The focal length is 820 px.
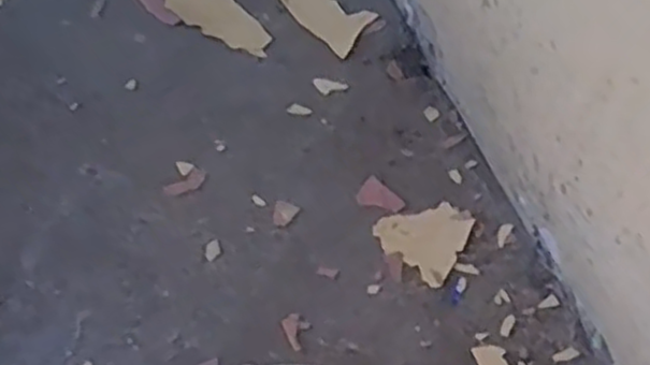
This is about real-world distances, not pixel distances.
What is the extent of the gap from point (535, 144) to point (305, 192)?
229 mm

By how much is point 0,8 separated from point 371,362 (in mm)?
584

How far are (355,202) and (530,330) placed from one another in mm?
202

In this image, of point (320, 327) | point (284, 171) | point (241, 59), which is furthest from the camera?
point (241, 59)

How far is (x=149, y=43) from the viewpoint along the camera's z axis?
91.8 cm

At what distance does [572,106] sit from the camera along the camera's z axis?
1.978 ft

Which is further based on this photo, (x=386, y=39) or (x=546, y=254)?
(x=386, y=39)

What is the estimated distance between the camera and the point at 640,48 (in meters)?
0.490

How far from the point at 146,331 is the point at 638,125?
452mm

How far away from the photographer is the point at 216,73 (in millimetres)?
893

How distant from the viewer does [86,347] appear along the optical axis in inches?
28.66

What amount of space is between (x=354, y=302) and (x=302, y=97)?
23.6cm

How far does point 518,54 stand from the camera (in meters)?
0.651

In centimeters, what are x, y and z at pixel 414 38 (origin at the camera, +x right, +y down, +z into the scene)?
(9.7, -15.7, 88.7)

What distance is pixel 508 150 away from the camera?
74.8 cm

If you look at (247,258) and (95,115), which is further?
(95,115)

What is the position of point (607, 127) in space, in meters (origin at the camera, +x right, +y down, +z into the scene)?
(0.198, -0.039, 0.566)

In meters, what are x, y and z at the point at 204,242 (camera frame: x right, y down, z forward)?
(-0.112, 0.056, 0.781)

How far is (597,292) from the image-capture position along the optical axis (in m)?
0.665

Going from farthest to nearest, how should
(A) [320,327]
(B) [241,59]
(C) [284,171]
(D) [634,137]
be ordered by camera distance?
(B) [241,59], (C) [284,171], (A) [320,327], (D) [634,137]

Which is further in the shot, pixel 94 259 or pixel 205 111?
pixel 205 111

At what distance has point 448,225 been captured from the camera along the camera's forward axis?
778 millimetres

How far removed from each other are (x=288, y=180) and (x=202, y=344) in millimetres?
179
